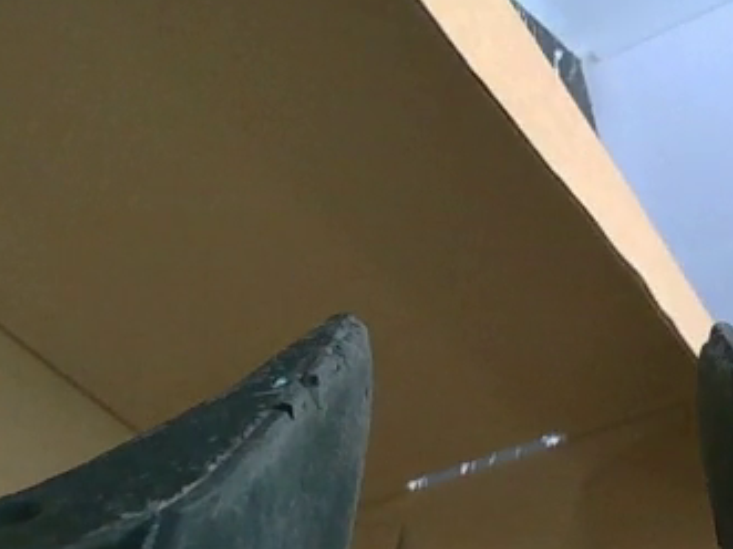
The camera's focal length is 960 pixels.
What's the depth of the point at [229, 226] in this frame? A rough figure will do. Roughly 0.26 meters.
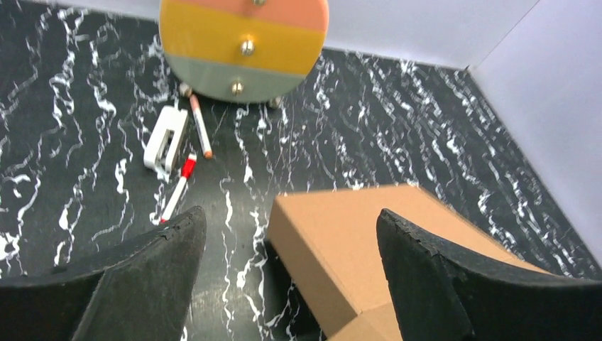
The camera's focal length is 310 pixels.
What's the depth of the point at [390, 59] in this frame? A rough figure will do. Roughly 0.81 meters.
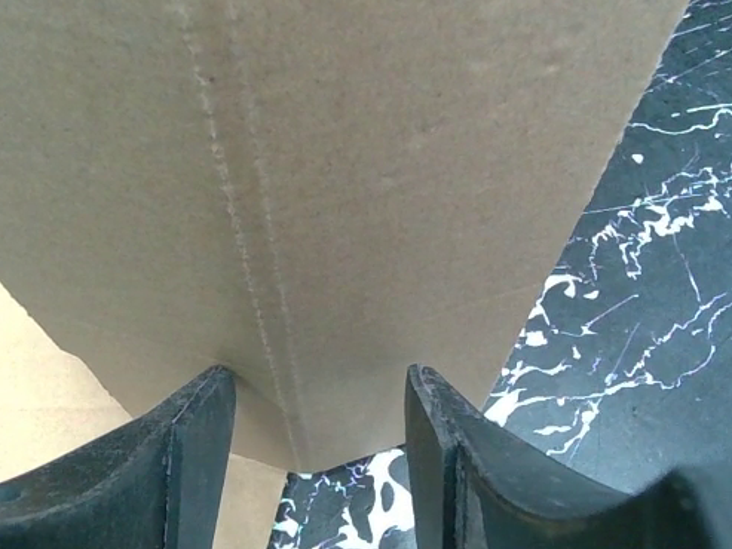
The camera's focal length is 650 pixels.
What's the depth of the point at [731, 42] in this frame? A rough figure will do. Roughly 0.33 meters.
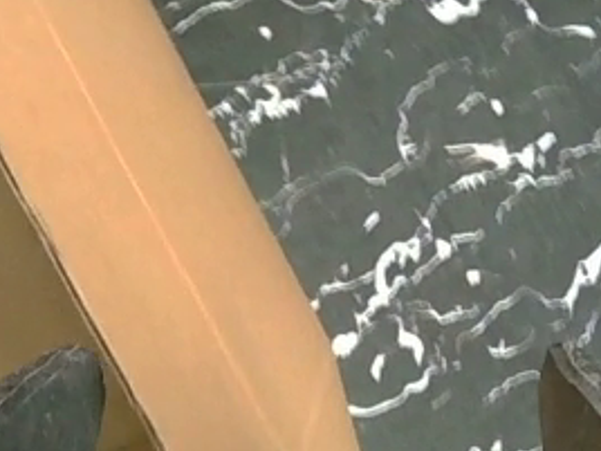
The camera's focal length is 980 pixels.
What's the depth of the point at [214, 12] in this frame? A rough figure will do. Roughly 0.46 meters.
